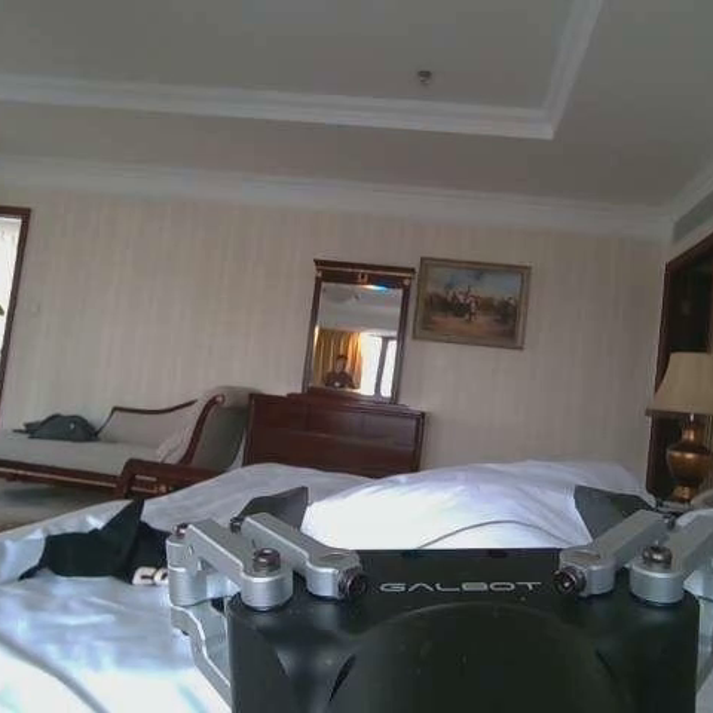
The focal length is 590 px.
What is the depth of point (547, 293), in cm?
401.3
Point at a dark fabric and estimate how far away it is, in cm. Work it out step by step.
Pixel: (57, 427)
Opposite edges: (25, 424), (96, 430)
Apparent span = √((96 − 25)² + (430 − 424)²) = 71 px
Physical span ≈ 46.5 cm
Distance from the camera = focal length × physical span ÷ apparent span = 590 × 46.5 ÷ 71 = 386.4 cm
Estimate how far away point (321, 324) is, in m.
4.075
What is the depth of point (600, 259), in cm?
400.2
